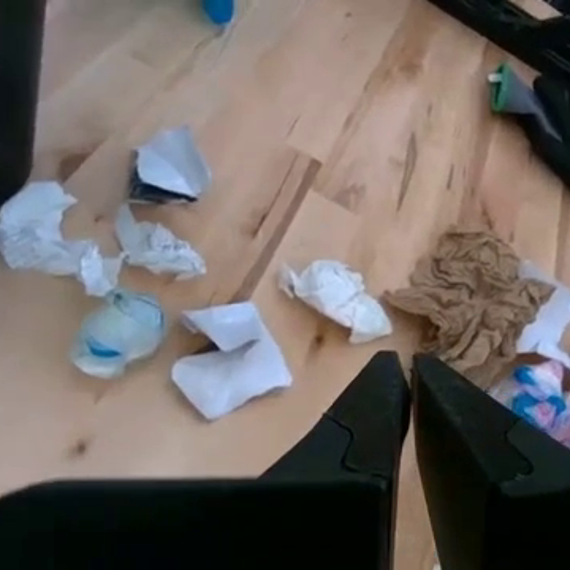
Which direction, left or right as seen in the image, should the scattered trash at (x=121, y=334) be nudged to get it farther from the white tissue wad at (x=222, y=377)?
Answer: Left.
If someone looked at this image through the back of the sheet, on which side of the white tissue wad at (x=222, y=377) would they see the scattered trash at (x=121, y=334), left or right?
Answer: Right.
